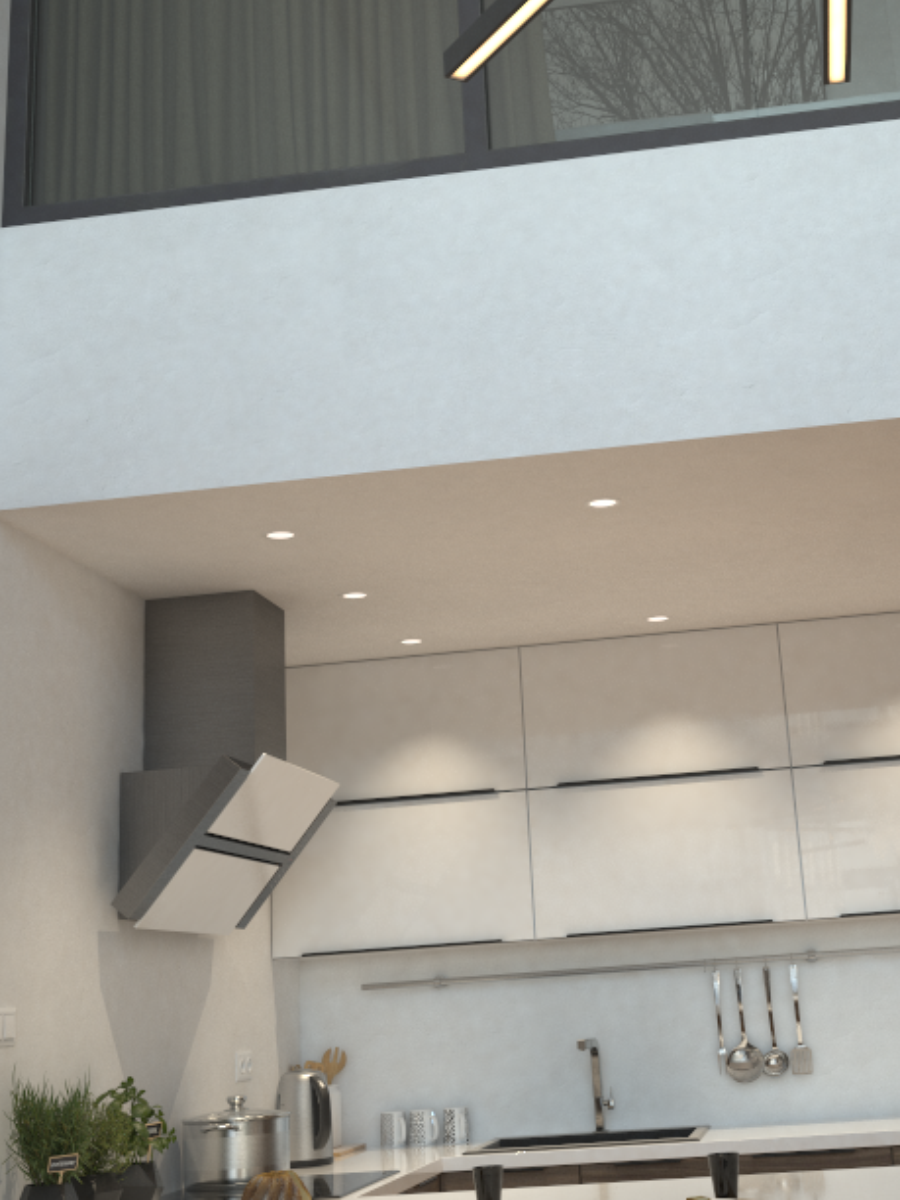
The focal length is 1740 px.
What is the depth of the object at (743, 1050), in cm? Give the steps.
Opposite edges: (764, 963), (764, 1075)
Actual size: about 36.1 cm
Size in the image = 1075 - 963 = 112 px
Distance = focal length * actual size / size in the image = 1740 * 36.1 / 112 = 560.8 cm
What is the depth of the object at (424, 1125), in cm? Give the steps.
Opposite edges: (380, 1130), (468, 1126)
Actual size: about 28.8 cm
Size in the image = sqrt((468 - 380)^2 + (1130 - 1126)^2) = 88 px
Distance = focal length * actual size / size in the image = 1740 * 28.8 / 88 = 569.5 cm
